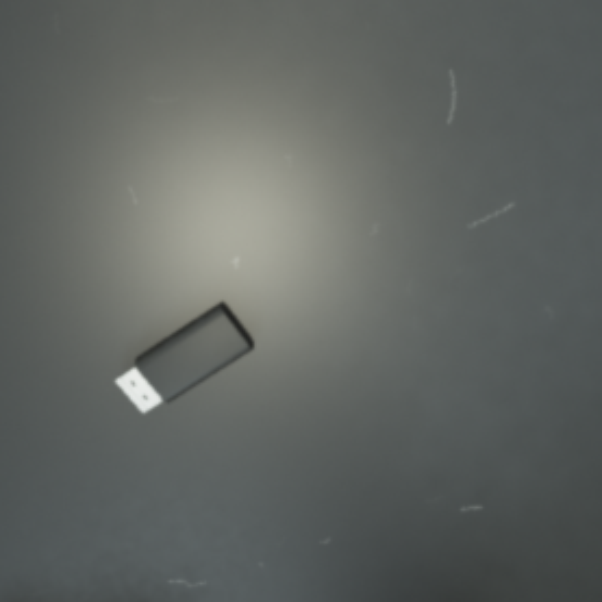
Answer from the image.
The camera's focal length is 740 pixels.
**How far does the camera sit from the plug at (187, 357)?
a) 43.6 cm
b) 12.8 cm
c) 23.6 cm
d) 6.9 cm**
c) 23.6 cm

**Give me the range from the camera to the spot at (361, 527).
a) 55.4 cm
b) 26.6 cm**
b) 26.6 cm

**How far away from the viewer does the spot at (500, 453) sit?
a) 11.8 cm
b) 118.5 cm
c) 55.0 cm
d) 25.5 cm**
d) 25.5 cm

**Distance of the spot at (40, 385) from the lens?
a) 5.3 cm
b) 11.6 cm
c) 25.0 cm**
c) 25.0 cm

